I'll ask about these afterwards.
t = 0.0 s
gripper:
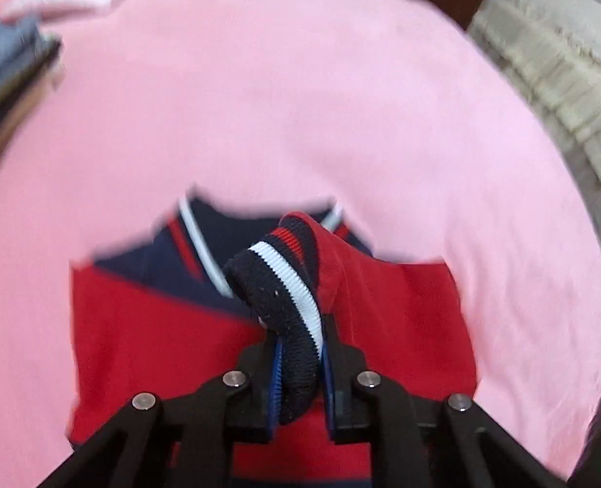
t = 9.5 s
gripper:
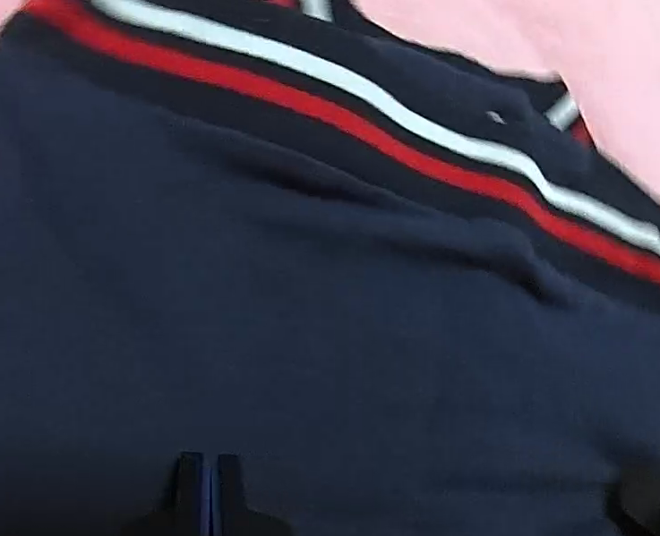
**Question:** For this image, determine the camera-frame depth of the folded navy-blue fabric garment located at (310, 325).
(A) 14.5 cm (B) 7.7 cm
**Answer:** (A) 14.5 cm

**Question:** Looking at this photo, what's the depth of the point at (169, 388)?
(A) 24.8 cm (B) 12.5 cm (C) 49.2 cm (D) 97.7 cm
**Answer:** (B) 12.5 cm

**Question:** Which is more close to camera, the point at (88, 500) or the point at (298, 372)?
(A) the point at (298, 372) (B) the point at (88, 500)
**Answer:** (B) the point at (88, 500)

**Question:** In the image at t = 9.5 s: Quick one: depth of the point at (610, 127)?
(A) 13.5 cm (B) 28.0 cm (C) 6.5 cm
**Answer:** (B) 28.0 cm

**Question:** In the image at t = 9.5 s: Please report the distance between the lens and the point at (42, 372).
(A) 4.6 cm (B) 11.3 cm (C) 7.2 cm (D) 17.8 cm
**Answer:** (B) 11.3 cm

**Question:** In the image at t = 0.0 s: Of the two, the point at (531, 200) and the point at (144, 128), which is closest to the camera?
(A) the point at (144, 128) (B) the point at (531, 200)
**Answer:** (A) the point at (144, 128)

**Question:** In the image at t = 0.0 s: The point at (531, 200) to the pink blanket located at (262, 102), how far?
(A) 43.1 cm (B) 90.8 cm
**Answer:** (A) 43.1 cm

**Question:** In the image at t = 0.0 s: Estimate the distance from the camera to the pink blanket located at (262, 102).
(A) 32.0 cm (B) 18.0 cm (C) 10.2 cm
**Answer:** (A) 32.0 cm

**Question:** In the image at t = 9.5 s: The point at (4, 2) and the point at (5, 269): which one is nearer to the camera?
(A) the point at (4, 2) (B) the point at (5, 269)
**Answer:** (B) the point at (5, 269)

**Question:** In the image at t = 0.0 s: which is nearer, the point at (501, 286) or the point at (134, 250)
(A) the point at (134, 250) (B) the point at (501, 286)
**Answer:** (A) the point at (134, 250)

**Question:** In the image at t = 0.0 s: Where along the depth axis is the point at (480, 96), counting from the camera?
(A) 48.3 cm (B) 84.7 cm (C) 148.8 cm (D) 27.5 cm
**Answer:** (A) 48.3 cm

